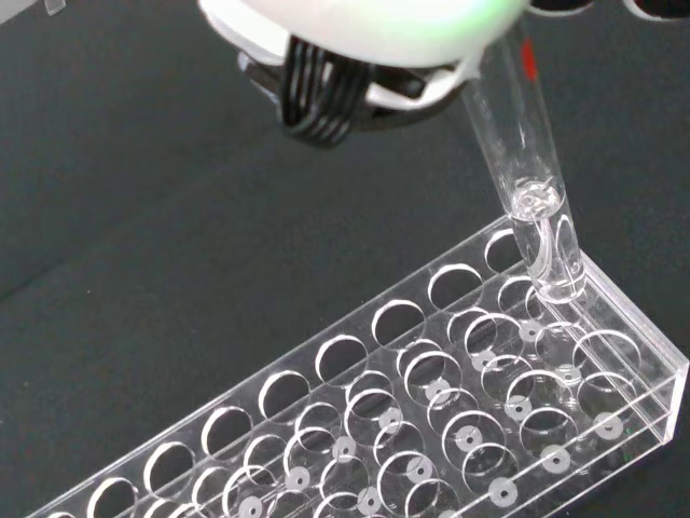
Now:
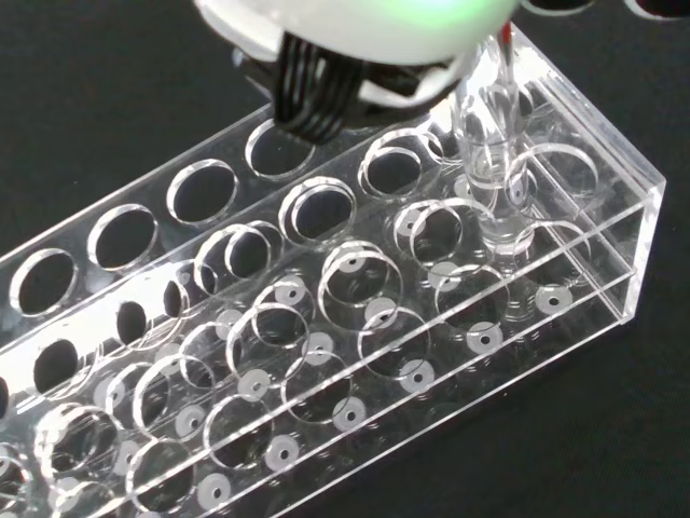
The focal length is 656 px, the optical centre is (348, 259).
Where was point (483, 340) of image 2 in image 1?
[554, 461]
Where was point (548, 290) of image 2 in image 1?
[604, 421]
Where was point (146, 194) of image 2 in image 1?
[301, 363]
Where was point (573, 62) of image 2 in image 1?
[604, 224]
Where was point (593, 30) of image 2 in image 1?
[618, 198]
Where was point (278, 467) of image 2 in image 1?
out of view
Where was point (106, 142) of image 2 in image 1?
[223, 292]
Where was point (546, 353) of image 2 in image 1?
[606, 470]
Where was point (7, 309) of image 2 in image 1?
[201, 453]
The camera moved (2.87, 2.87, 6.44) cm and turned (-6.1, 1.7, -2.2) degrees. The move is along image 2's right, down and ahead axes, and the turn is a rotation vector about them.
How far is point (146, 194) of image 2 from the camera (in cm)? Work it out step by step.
Same point in image 1: (301, 363)
Lens distortion: small
Without the rotation = (301, 363) rotated by (6.1, -1.7, 2.2) degrees = (279, 290)
Disparity in x = 279 - 146 = 133 px
Pixels from centre = 279 - 348 = -69 px
Depth = (focal length * move right - pixels from centre * move ahead) / disparity = (656 * 2.87 - (-69) * 6.44) / 133 = (1882.72 - (-444.36)) / 133 = 2327.08 / 133 = 17.5 cm
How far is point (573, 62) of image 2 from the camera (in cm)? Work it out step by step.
Same point in image 1: (604, 224)
Lens distortion: small
Without the rotation = (604, 224) rotated by (6.1, -1.7, 2.2) degrees = (587, 164)
Disparity in y = 164 - 62 = 102 px
Pixels from centre = 164 - 259 = -95 px
Depth = (focal length * move down - pixels from centre * move ahead) / disparity = (656 * 2.87 - (-95) * 6.44) / 102 = (1882.72 - (-611.8)) / 102 = 2494.52 / 102 = 24.5 cm
